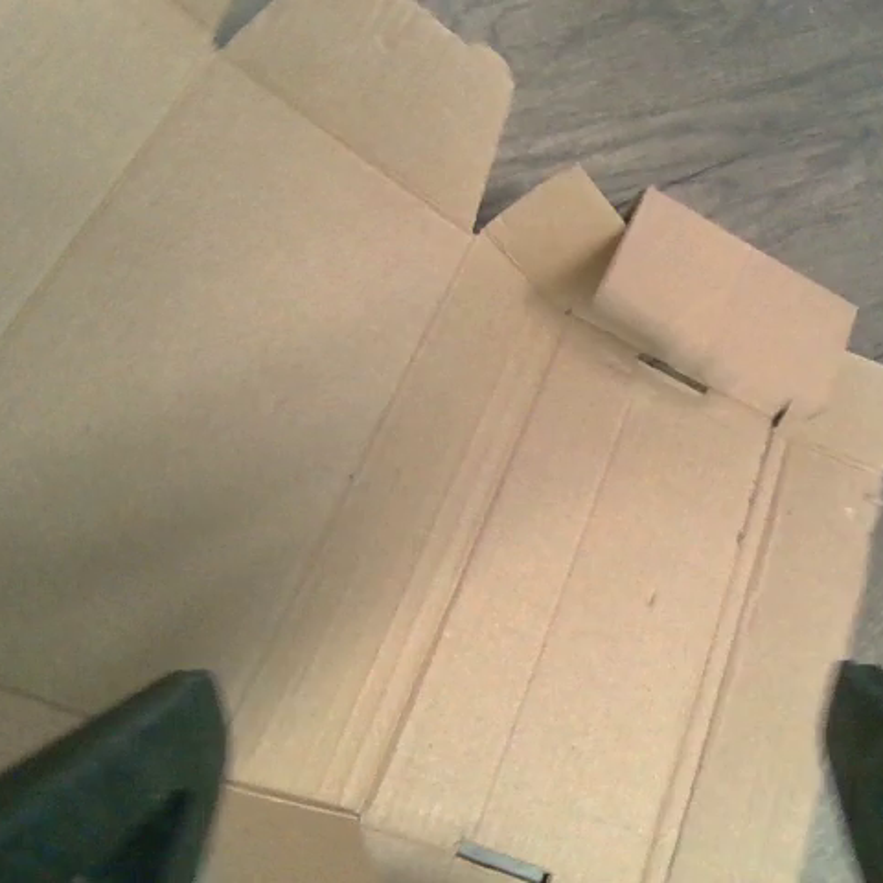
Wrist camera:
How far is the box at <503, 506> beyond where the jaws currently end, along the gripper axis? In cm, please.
About 14 cm.
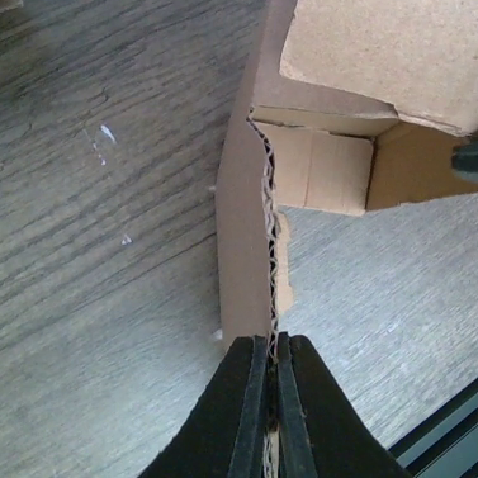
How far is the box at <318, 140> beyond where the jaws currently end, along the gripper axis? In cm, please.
About 22 cm.
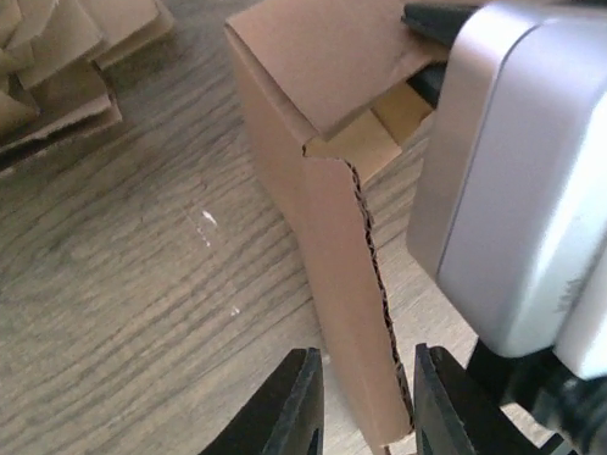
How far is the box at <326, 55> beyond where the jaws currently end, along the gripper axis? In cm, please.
About 8 cm.
